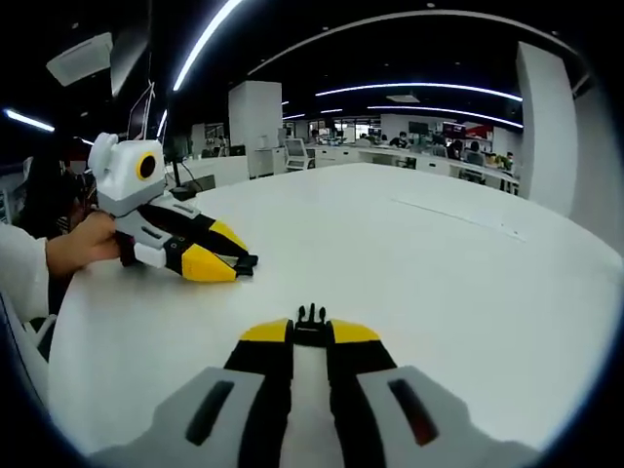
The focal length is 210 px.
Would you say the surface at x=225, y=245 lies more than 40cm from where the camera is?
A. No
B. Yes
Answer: A. No
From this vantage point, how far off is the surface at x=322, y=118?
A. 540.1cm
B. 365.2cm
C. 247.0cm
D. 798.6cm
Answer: A. 540.1cm
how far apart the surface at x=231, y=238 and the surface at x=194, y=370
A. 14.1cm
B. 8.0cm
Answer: A. 14.1cm
